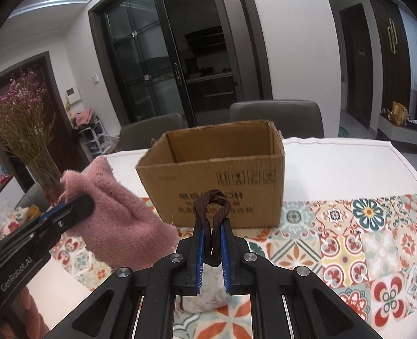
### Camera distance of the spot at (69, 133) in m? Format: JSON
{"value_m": 1.532}

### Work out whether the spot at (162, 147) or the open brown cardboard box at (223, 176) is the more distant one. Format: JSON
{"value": "spot at (162, 147)"}

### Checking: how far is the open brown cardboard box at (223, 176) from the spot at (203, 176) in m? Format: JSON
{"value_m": 0.029}

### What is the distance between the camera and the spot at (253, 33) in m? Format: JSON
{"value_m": 0.929}

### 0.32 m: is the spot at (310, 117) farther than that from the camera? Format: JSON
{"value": true}

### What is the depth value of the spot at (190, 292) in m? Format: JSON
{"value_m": 0.061}

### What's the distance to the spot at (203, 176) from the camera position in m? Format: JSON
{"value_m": 0.246}

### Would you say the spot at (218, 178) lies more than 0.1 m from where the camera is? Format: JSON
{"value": true}

